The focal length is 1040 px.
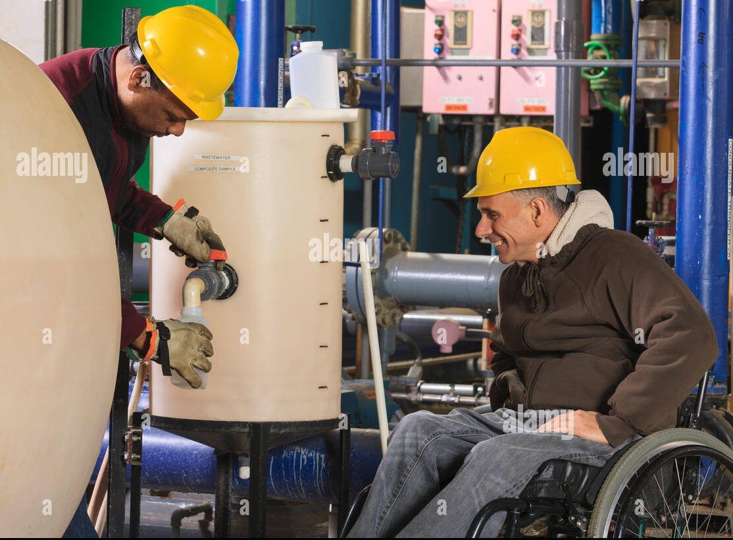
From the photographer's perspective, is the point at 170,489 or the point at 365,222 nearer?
the point at 170,489

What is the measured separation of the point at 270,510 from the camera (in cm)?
368

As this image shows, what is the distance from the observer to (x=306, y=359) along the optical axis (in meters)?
2.44

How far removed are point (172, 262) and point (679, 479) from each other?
1241 mm

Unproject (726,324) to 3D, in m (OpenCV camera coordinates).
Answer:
(1.11, 0.17, 3.21)

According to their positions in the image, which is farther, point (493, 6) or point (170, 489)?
point (493, 6)

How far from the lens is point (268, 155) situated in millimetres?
2376

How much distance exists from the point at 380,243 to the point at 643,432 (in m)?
1.37

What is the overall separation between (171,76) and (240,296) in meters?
0.55

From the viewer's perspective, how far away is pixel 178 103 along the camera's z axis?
2.16m

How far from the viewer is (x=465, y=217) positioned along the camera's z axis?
7197mm

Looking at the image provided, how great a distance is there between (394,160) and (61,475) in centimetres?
115

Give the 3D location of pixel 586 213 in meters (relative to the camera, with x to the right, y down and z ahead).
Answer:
(0.48, -0.12, 2.28)

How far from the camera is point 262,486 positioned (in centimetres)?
242

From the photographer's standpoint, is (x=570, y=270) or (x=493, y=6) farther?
(x=493, y=6)

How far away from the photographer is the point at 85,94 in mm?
2145

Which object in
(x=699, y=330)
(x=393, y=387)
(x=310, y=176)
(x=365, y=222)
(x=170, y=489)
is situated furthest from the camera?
(x=365, y=222)

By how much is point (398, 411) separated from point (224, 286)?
193 cm

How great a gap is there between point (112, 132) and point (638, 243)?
1.14m

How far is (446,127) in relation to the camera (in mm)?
6464

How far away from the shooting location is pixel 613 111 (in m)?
5.80

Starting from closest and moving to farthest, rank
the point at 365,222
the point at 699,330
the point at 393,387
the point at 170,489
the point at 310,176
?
the point at 699,330, the point at 310,176, the point at 170,489, the point at 393,387, the point at 365,222

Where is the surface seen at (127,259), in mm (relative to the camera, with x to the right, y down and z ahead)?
(-564, -26, 2438)
